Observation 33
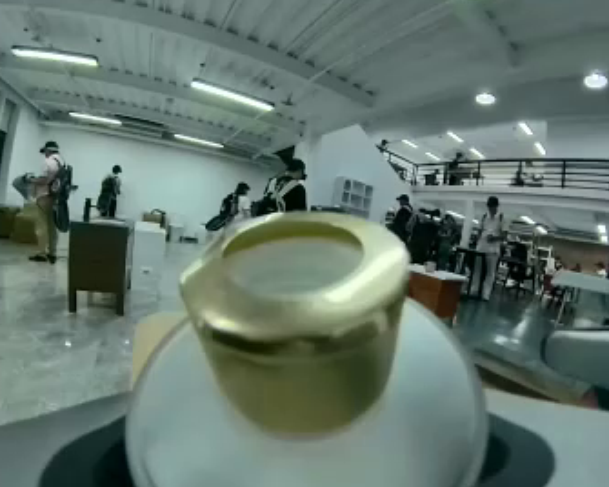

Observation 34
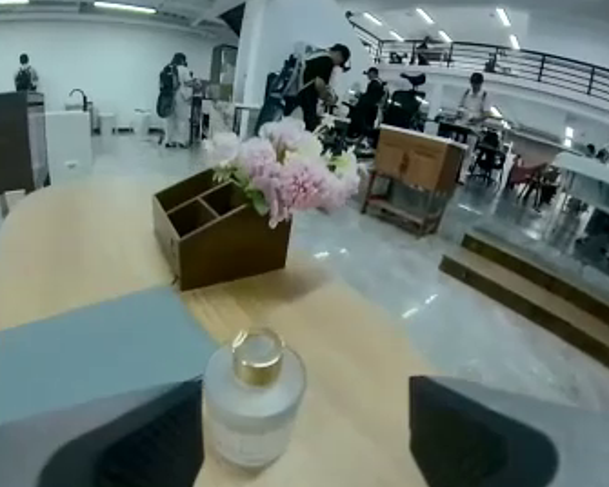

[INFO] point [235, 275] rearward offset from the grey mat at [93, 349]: 0.16 m
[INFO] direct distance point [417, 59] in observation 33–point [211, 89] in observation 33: 2.44 m
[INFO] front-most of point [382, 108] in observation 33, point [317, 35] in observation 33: point [317, 35] in observation 33
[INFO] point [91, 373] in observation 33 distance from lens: 1.22 m
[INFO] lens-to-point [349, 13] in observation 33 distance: 1.91 m
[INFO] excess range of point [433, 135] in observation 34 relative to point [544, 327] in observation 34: 0.58 m
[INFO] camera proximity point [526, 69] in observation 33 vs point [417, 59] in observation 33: point [526, 69] in observation 33
